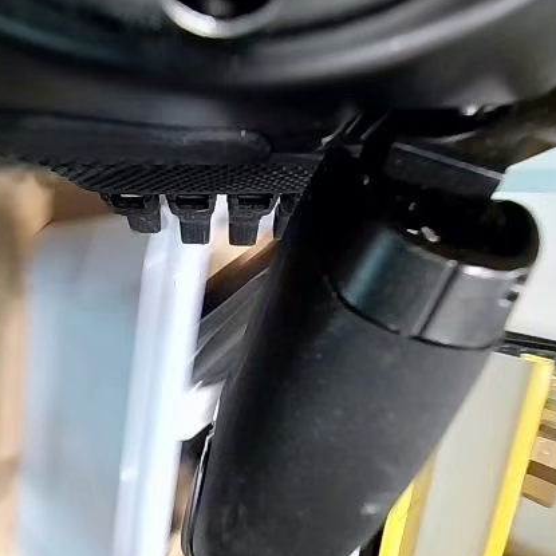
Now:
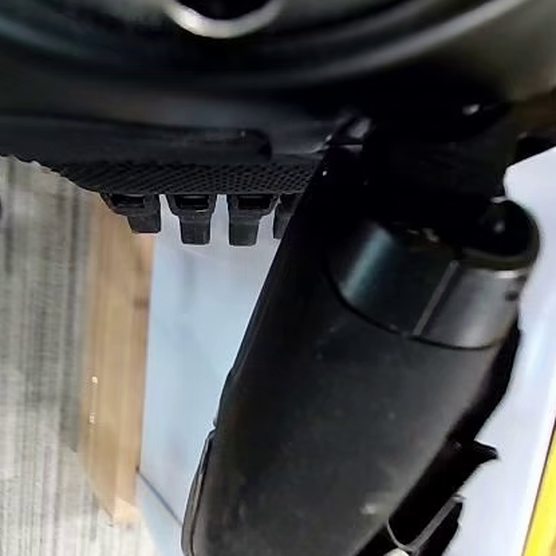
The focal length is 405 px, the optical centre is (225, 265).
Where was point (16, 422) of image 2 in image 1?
out of view
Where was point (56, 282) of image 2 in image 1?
out of view
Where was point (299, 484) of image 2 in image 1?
on the gripper
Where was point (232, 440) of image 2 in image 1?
on the gripper
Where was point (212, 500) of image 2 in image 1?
on the gripper
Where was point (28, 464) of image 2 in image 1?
out of view
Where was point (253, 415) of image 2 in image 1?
on the gripper
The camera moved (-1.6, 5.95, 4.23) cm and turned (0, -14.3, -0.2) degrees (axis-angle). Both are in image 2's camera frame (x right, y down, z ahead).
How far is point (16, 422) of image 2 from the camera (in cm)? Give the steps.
In image 1: out of view, so can't triangulate
Estimated depth ~ 60.9 cm
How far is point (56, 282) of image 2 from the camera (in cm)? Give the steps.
In image 1: out of view, so can't triangulate
Estimated depth ~ 59.9 cm
